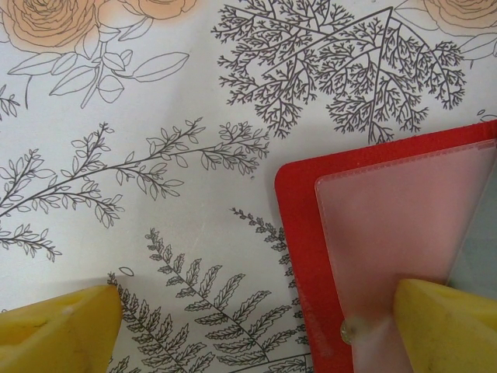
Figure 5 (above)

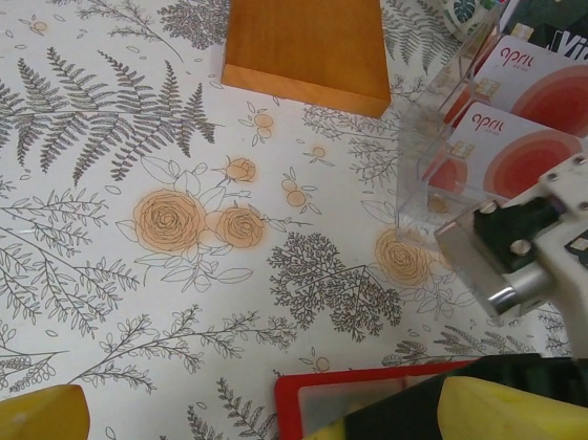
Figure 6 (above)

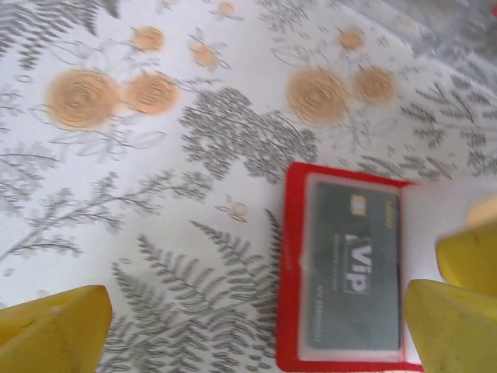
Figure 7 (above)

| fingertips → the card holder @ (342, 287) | 3in. |
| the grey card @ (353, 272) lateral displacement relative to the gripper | Right by 2in. |
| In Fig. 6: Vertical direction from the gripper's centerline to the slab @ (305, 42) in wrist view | Up. |
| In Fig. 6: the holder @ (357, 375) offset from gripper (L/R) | Right by 2in. |
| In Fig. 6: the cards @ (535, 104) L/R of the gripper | Right. |
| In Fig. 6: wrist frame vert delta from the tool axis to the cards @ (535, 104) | Up by 2in. |
